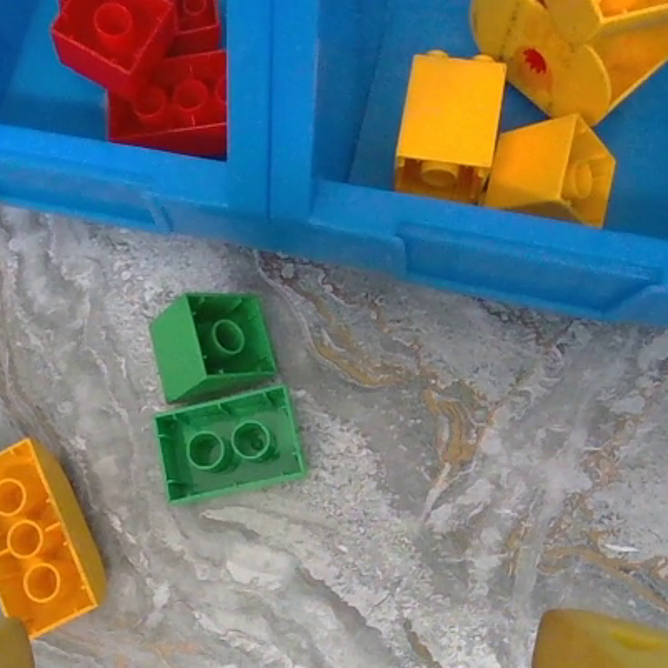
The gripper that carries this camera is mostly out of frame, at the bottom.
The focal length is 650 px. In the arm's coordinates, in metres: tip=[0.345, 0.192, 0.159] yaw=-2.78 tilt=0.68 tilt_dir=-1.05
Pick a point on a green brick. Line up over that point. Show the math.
Green brick: pixel (210, 337)
Where the gripper would land: (336, 588)
Gap right in the image ≈ -0.038 m
Gap up in the image ≈ 0.086 m
Image right, in the arm's axes = (cos(yaw), sin(yaw)) = (cos(-2.78), sin(-2.78)) = (-0.935, -0.354)
Image up, in the arm's axes = (-sin(yaw), cos(yaw)) = (0.354, -0.935)
Move = gap right × image right + gap up × image up = -0.038 × (-0.935, -0.354) + 0.086 × (0.354, -0.935) = (0.066, -0.067) m
New position = tip + move = (0.345, 0.192) + (0.066, -0.067) = (0.411, 0.125) m
Distance to move = √(0.066² + (-0.067)²) = 0.094 m
Lined up to begin with (within 0.02 m)? 0.094 ≥ 0.02, so no
